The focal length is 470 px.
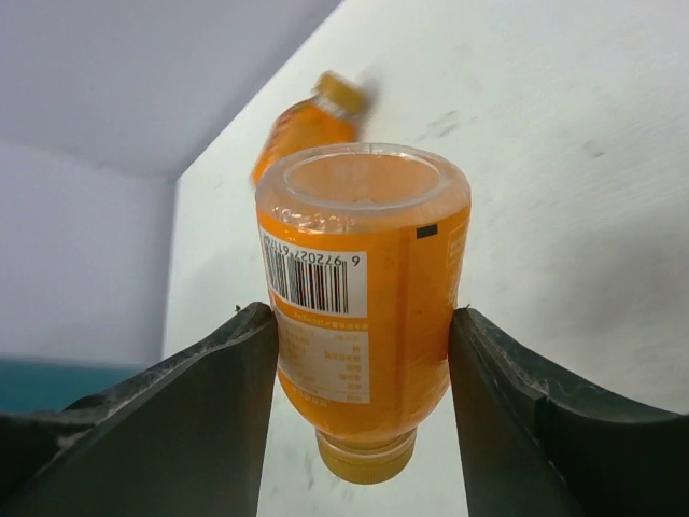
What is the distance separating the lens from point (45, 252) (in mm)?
721

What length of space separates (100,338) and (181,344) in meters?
0.157

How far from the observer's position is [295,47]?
1.798ft

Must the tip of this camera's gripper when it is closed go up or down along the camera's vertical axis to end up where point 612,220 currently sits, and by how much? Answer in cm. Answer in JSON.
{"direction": "up", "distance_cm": 3.6}

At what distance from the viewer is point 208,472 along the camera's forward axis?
0.083m

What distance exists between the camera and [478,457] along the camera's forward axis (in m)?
0.106

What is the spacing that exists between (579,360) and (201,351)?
186 millimetres

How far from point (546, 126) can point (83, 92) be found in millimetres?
597

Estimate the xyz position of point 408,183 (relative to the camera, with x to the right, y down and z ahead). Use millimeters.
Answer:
(19, -22, 134)

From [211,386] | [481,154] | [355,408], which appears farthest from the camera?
[481,154]

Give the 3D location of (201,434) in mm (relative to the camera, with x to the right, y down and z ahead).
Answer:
(-24, 30, 80)

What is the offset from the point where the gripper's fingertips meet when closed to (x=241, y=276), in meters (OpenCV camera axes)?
(-0.124, 0.003, 0.401)

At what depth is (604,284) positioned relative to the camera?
213 mm

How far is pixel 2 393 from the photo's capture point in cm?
41.8

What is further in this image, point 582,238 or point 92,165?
point 92,165

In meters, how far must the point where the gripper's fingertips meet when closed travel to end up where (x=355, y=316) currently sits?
0.029

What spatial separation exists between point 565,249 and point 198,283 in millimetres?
534

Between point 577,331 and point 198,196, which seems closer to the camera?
point 577,331

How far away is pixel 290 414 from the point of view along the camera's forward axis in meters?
0.415

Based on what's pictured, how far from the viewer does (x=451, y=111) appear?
317 millimetres

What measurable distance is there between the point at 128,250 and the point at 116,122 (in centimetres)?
21.5

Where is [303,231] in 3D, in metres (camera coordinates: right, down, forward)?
(-0.010, -0.007, 0.115)

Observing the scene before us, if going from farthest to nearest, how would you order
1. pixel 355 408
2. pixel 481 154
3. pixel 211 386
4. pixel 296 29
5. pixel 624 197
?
pixel 296 29 → pixel 481 154 → pixel 624 197 → pixel 355 408 → pixel 211 386

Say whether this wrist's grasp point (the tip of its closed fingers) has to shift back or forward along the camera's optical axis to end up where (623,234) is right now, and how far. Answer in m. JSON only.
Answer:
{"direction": "forward", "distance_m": 0.061}

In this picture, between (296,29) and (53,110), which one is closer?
(296,29)

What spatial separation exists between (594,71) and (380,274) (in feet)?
0.656

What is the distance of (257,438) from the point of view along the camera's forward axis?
0.389 ft
